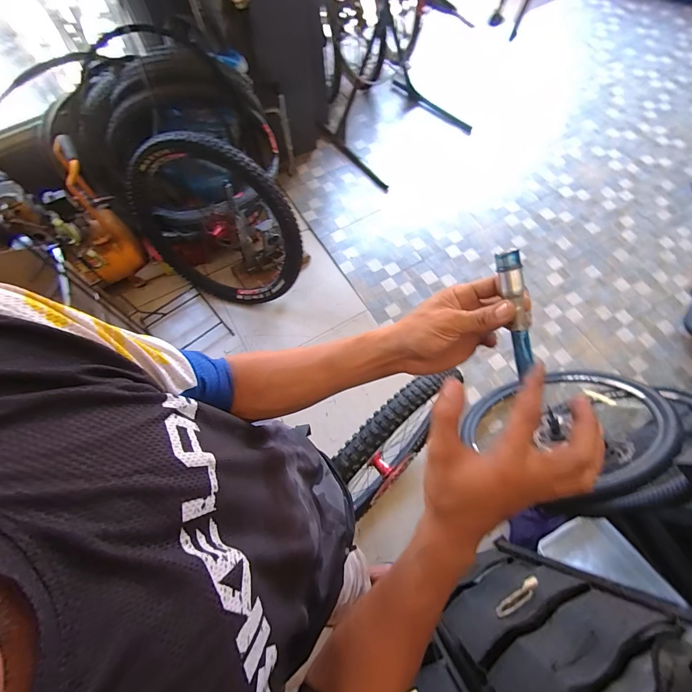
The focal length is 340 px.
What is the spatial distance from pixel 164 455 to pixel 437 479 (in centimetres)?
21.1

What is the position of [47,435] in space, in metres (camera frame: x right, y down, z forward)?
(-0.165, 0.049, 0.189)

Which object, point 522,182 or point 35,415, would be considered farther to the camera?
point 522,182

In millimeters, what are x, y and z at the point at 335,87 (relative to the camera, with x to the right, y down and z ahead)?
(-71, -1729, 2291)

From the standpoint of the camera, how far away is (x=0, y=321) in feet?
0.66

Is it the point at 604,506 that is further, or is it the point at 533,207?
the point at 533,207

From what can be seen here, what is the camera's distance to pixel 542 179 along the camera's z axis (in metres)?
1.97

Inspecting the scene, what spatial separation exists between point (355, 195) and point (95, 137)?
1.22m

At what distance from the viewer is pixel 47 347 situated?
21.5 centimetres

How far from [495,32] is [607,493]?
248.0 centimetres

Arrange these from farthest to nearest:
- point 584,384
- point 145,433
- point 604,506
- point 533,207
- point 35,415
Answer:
point 533,207 → point 584,384 → point 604,506 → point 145,433 → point 35,415

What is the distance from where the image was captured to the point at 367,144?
2.14m

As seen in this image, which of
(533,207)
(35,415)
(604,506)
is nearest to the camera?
(35,415)

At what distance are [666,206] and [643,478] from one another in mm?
1828

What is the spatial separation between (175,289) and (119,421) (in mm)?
1651

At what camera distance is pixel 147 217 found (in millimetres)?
1509

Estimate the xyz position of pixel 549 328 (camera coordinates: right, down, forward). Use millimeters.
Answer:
(968, -84, 1627)

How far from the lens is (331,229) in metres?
1.90

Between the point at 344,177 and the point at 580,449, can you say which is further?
the point at 344,177

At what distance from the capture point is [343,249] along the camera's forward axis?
6.207 ft

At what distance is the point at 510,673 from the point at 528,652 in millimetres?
51

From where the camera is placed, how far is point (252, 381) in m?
0.40

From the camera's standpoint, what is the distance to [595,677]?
0.53 meters
